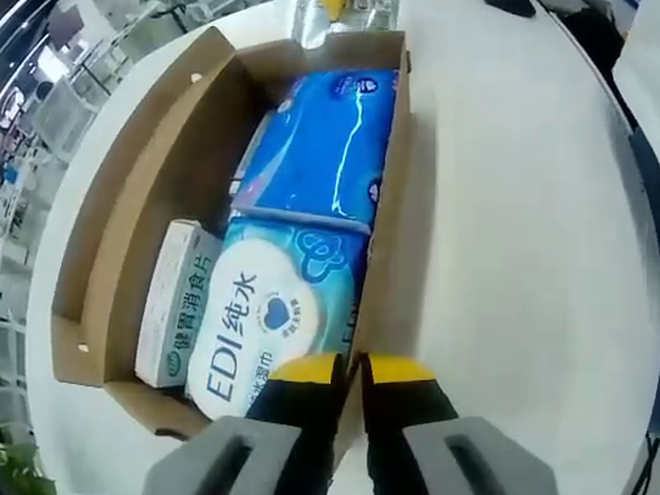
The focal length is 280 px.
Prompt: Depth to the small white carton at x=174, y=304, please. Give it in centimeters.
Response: The camera is 15.5 centimeters from the small white carton at x=174, y=304.

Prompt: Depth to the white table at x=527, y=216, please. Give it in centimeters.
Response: The camera is 17.2 centimeters from the white table at x=527, y=216.

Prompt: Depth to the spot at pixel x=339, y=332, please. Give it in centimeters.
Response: The camera is 13.7 centimeters from the spot at pixel x=339, y=332.

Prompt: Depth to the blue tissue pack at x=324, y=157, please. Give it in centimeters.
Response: The camera is 16.1 centimeters from the blue tissue pack at x=324, y=157.

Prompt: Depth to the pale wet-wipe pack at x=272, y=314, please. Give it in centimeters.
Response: The camera is 13.6 centimeters from the pale wet-wipe pack at x=272, y=314.

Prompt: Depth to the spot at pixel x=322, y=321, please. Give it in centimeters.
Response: The camera is 13.2 centimeters from the spot at pixel x=322, y=321.

